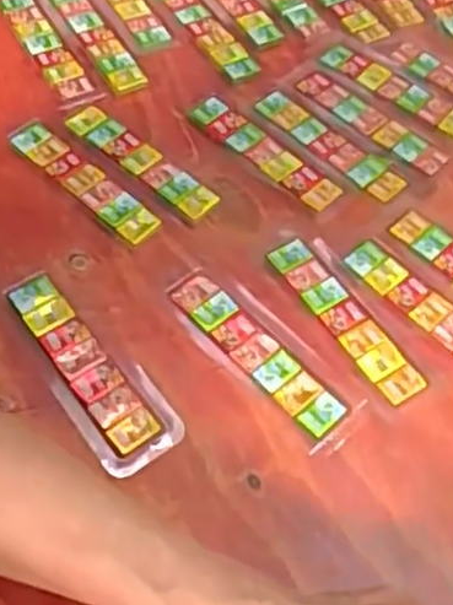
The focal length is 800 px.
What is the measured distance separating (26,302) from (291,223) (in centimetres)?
17.3

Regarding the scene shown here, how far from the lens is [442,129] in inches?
22.30

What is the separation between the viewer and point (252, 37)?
60.8cm

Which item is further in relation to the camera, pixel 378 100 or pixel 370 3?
pixel 370 3

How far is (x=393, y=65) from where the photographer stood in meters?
0.598

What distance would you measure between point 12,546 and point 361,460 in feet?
0.620

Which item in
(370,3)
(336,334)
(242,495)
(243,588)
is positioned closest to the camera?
(243,588)

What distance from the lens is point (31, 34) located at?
57.8cm

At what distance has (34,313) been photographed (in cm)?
44.6

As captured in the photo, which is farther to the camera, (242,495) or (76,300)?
(76,300)

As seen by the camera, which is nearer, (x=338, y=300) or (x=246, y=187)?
(x=338, y=300)

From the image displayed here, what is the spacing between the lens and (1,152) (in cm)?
52.0

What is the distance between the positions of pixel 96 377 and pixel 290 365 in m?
0.107

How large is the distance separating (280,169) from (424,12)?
216 mm

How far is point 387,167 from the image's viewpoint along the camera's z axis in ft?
1.760

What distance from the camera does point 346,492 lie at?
417mm

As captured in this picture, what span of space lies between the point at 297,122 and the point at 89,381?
0.246 meters

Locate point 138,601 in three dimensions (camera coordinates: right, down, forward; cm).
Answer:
(-3.4, 11.6, 31.4)

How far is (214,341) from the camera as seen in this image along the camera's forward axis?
0.455 metres

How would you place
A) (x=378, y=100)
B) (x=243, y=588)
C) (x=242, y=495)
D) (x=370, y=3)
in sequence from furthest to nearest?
(x=370, y=3) > (x=378, y=100) > (x=242, y=495) > (x=243, y=588)

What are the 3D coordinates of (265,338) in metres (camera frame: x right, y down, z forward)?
(0.022, 0.020, 0.456)

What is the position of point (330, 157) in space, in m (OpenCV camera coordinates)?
(0.071, -0.099, 0.542)

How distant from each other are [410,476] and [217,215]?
7.73 inches
